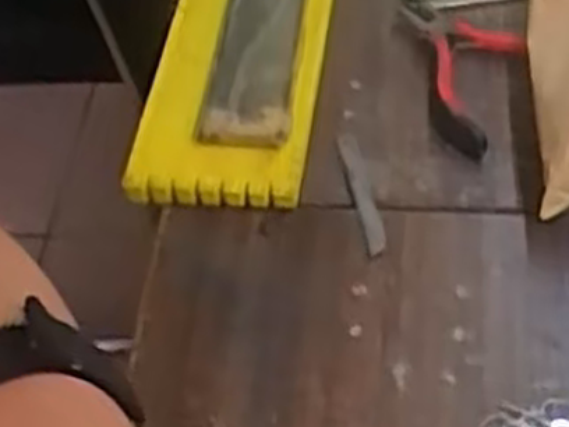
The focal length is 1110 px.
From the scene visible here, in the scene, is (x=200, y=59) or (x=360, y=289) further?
(x=200, y=59)

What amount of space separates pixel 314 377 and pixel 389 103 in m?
0.163

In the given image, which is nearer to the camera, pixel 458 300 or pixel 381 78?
pixel 458 300

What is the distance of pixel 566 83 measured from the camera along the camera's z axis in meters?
0.484

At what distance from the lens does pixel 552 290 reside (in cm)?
47.9

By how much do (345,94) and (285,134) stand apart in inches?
2.25

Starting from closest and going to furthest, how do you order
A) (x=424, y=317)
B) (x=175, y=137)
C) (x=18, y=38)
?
(x=424, y=317) < (x=175, y=137) < (x=18, y=38)

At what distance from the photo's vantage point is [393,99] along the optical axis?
55.8 centimetres

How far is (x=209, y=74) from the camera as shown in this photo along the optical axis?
1.784ft

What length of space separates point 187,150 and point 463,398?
17.4 centimetres

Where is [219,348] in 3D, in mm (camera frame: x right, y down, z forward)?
(-26, 55, 467)

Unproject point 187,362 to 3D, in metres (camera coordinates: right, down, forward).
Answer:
(-0.040, 0.061, 0.469)

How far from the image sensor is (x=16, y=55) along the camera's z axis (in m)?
1.037

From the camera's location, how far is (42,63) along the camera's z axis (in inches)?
40.33

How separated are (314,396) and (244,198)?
0.108m

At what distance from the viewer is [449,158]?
0.529 m

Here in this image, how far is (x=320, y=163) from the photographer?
526mm

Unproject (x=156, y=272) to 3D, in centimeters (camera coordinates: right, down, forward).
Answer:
(-5.6, 2.6, 49.8)

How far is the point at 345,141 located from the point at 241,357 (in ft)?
0.420

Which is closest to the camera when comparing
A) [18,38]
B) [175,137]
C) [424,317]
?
[424,317]

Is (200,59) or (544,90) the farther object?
(200,59)

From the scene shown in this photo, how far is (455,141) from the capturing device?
0.532 meters
